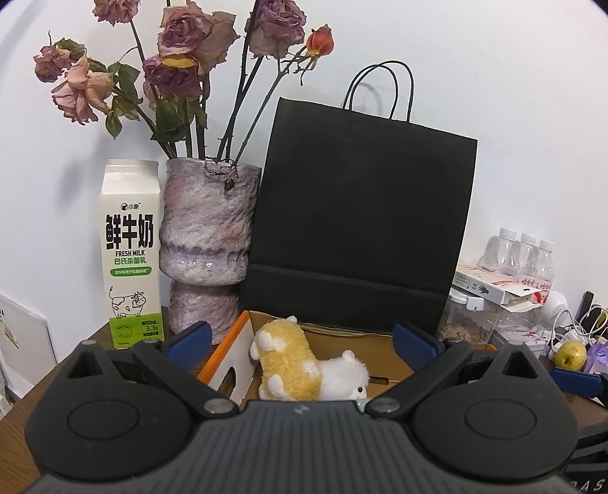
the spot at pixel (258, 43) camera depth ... 21.2cm
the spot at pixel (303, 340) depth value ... 27.9cm
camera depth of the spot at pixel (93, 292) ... 45.9cm
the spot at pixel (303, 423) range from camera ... 5.4cm
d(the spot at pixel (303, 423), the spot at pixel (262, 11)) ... 29.7cm
